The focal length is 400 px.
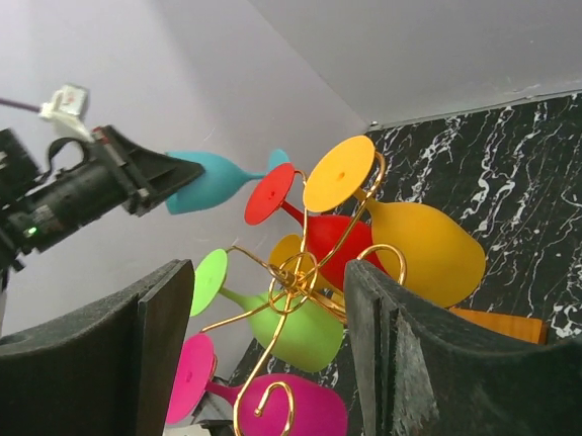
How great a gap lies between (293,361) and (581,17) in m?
0.613

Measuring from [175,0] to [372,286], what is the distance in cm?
85.1

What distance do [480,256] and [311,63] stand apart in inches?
28.62

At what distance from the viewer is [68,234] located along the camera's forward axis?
0.416m

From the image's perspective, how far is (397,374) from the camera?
0.290 ft

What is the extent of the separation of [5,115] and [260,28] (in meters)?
0.534

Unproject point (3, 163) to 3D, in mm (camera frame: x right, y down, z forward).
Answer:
(-267, -51, 363)

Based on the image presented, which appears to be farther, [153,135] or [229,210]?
[229,210]

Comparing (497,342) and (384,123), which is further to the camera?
(384,123)

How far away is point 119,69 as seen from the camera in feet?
2.450

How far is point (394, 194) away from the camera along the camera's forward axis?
0.808m

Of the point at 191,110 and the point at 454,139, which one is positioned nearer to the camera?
the point at 454,139

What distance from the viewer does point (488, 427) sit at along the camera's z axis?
0.056 metres

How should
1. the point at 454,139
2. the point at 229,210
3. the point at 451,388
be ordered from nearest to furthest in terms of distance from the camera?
the point at 451,388
the point at 454,139
the point at 229,210

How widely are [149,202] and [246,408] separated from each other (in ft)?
0.791

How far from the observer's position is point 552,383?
0.044m

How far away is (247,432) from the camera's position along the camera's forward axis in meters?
0.337

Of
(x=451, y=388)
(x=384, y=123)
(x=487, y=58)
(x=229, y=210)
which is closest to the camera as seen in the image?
(x=451, y=388)

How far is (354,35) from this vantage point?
81.1cm

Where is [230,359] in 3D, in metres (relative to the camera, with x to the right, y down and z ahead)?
(-0.140, 0.325, 0.908)

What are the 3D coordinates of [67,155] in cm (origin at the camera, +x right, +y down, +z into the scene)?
(-40.5, -11.4, 71.2)

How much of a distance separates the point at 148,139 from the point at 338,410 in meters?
0.620

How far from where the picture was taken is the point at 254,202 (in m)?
0.422
